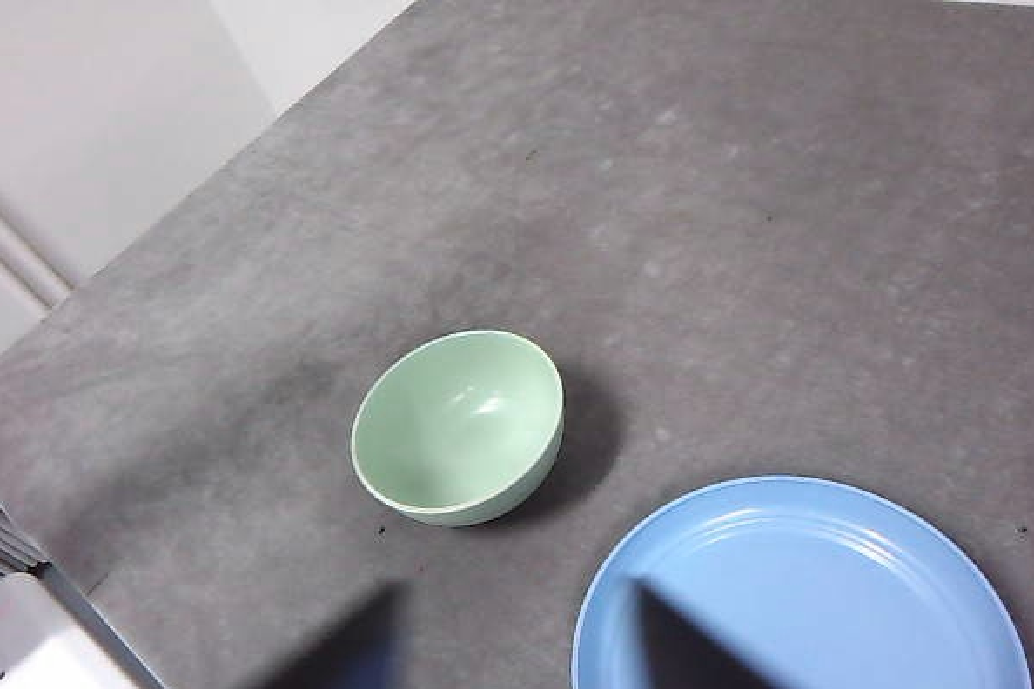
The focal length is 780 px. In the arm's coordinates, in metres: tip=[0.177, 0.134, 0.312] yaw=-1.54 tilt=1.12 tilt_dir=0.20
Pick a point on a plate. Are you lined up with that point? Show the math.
Plate: at (881, 576)
Going straight down, the gripper lands: below the image
Offset right in the image ≈ 0.100 m
Offset up in the image ≈ 0.143 m
Image right, in the arm's axes = (cos(yaw), sin(yaw)) = (cos(-1.54), sin(-1.54)) = (0.031, -1.000)
Image up, in the arm's axes = (-sin(yaw), cos(yaw)) = (1.000, 0.031)
Move = offset right × image right + offset up × image up = 0.100 × (0.031, -1.000) + 0.143 × (1.000, 0.031) = (0.146, -0.096) m
Target = tip + move = (0.177, 0.134) + (0.146, -0.096) = (0.323, 0.038) m
Distance to move = √(0.146² + (-0.096)²) = 0.175 m
Lined up (within 0.02 m)? 0.175 ≥ 0.02, so no
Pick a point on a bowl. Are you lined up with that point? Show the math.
Bowl: at (458, 423)
Going straight down, the gripper lands: below the image
Offset right in the image ≈ -0.124 m
Offset up in the image ≈ 0.277 m
Image right, in the arm's axes = (cos(yaw), sin(yaw)) = (cos(-1.54), sin(-1.54)) = (0.031, -1.000)
Image up, in the arm's axes = (-sin(yaw), cos(yaw)) = (1.000, 0.031)
Move = offset right × image right + offset up × image up = -0.124 × (0.031, -1.000) + 0.277 × (1.000, 0.031) = (0.273, 0.133) m
Target = tip + move = (0.177, 0.134) + (0.273, 0.133) = (0.450, 0.267) m
Distance to move = √(0.273² + 0.133²) = 0.304 m
Lined up (within 0.02 m)? 0.304 ≥ 0.02, so no
